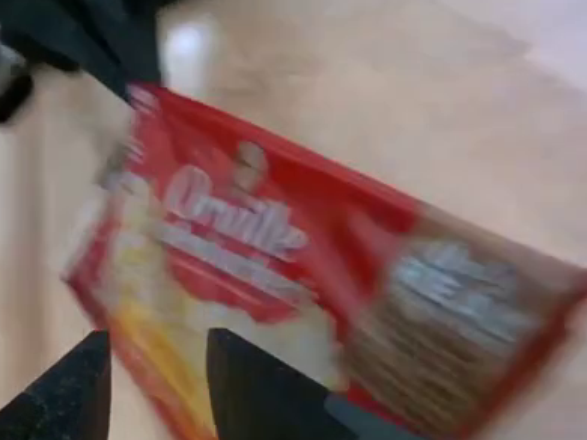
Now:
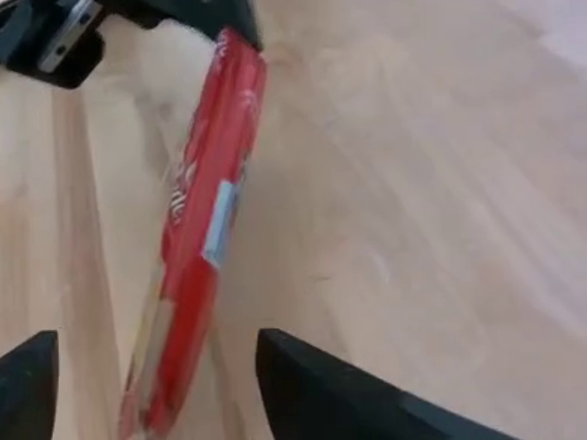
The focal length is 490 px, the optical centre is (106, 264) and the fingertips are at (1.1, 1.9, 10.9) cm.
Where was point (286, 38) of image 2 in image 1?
[251, 67]
